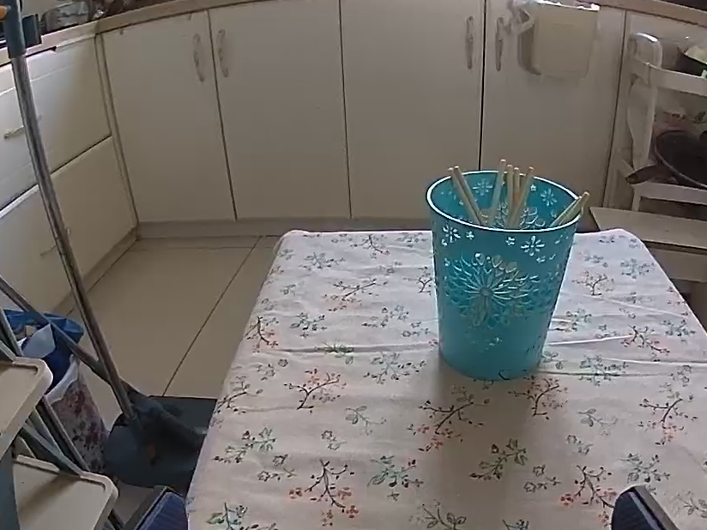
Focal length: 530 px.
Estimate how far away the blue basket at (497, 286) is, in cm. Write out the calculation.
Real span ≈ 10.6 cm
Edge pixels: (436, 279), (562, 279)
Span in pixels = 562 - 436 = 126 px
Distance = focal length * real span / span in pixels = 530 * 10.6 / 126 = 44.6 cm
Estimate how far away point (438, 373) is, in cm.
49.3
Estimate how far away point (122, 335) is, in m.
1.263
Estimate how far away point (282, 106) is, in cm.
135.1
